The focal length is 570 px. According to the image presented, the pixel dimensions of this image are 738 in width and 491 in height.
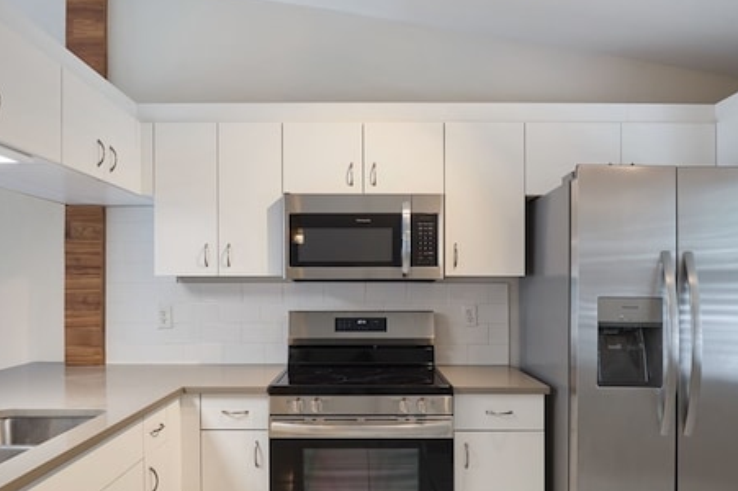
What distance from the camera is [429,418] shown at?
234 cm

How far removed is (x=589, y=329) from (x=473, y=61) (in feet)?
5.44

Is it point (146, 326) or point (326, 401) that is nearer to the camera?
point (326, 401)

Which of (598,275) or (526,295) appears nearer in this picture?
(598,275)

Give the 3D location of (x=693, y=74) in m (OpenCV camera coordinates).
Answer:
(1.74, -0.91, 3.15)

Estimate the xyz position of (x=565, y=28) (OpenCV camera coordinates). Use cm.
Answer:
(96, -106, 288)

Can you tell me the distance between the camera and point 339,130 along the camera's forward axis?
108 inches

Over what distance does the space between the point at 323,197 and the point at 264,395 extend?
913 mm

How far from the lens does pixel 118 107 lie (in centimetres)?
253

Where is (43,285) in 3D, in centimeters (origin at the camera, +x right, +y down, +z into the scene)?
(-170, 21, 296)

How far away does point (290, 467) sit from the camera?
2.29m

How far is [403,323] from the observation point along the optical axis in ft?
9.64

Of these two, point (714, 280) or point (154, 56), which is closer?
point (714, 280)

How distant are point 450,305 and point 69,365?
6.60 ft

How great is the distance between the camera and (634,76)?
3.15 m

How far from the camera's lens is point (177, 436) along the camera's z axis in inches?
92.1

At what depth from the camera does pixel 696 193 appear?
85.4 inches

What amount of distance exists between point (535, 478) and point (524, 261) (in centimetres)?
98

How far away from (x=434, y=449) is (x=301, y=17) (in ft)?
7.55

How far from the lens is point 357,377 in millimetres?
2598

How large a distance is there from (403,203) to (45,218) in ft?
6.13
